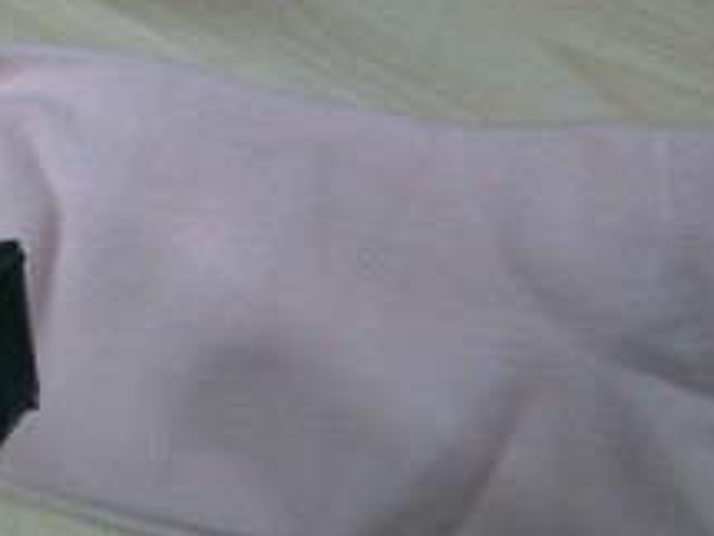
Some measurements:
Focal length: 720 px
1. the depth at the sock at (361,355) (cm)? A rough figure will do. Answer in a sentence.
From the viewpoint of this photo, the sock at (361,355) is 13 centimeters away.
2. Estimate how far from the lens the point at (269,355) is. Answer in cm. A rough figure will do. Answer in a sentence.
The estimated depth of the point at (269,355) from the camera is 13 centimeters.
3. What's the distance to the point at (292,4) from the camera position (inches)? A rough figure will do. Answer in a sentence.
Measured from the camera, the point at (292,4) is 6 inches away.
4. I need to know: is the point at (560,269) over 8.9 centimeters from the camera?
yes
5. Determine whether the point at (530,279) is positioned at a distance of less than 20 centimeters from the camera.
yes
